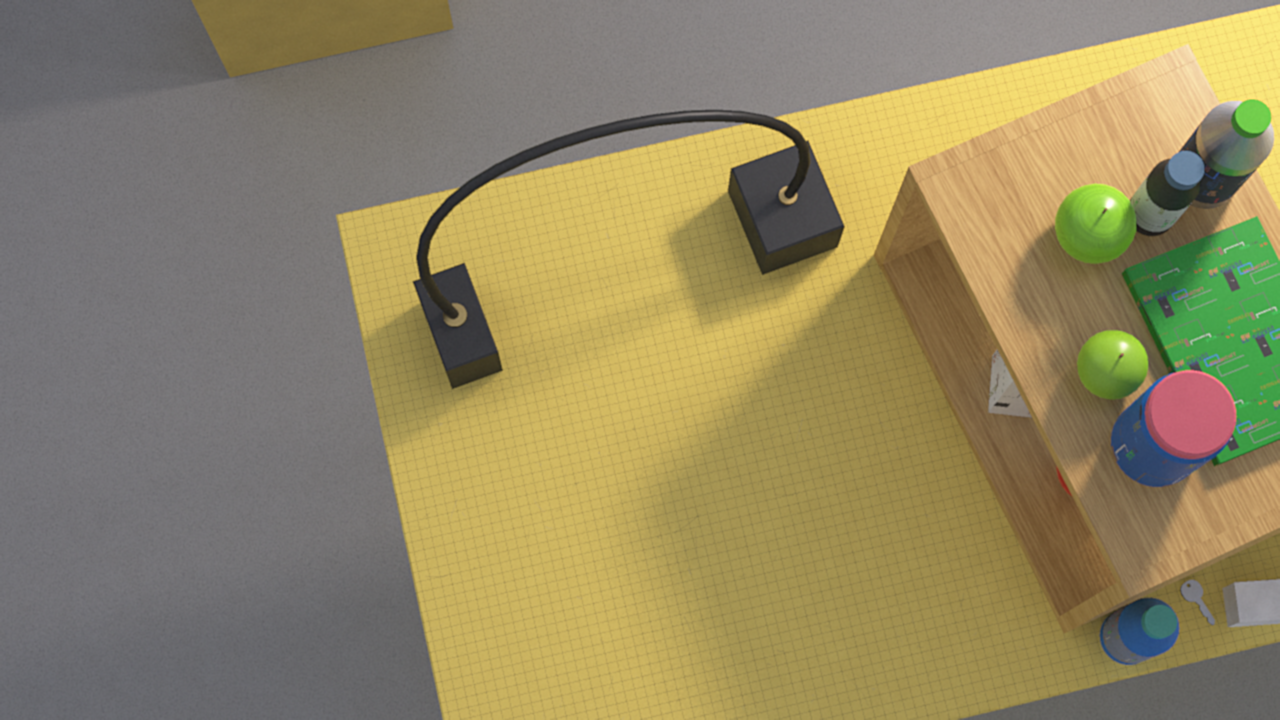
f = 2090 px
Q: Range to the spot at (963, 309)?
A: Roughly 2.12m.
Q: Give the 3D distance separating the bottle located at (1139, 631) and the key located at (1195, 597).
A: I'd say 0.14m.
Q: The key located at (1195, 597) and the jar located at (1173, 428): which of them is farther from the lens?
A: The key, I'd say.
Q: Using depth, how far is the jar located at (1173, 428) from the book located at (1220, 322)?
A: Roughly 0.18m.
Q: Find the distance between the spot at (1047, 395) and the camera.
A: Estimated at 1.83m.
